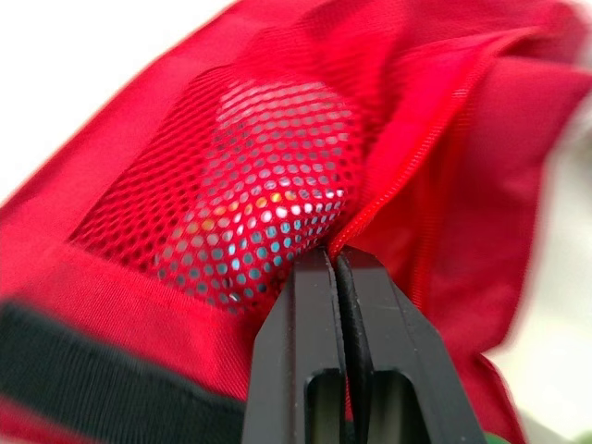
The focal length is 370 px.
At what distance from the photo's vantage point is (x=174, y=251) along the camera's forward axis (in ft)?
0.314

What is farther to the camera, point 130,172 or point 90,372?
point 130,172

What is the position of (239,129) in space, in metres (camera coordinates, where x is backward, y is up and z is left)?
(-0.115, 0.029, 0.019)

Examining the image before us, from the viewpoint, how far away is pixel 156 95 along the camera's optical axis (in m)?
0.140

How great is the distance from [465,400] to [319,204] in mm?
53

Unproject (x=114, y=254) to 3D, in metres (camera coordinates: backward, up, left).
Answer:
(-0.099, -0.009, 0.050)

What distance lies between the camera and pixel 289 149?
103 millimetres

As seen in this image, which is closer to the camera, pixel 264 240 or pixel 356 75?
pixel 264 240

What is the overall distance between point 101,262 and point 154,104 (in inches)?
2.70

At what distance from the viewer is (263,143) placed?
0.350ft

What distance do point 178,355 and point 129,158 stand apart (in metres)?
0.070

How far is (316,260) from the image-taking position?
8.1 cm

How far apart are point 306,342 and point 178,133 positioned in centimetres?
9.4

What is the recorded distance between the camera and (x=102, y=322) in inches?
3.51

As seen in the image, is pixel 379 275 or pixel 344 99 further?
pixel 344 99

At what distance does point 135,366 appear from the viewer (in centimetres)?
8.4

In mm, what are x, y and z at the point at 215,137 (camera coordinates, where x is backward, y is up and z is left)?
(-119, 28, 27)

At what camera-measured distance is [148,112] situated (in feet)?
0.444

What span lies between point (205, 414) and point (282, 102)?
3.49 inches

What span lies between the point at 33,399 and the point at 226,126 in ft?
0.289

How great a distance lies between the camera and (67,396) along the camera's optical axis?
8.2 centimetres
